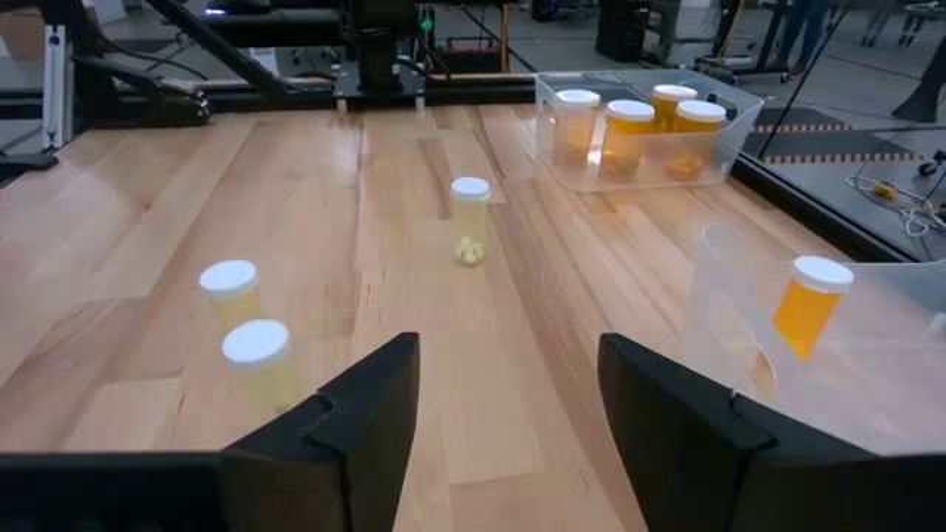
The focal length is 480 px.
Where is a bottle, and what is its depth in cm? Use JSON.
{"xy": [470, 192], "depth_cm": 32.8}
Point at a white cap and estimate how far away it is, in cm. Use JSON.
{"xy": [257, 340], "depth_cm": 20.5}
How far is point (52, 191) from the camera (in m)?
0.448
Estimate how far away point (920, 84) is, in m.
3.802
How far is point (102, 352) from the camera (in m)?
0.281
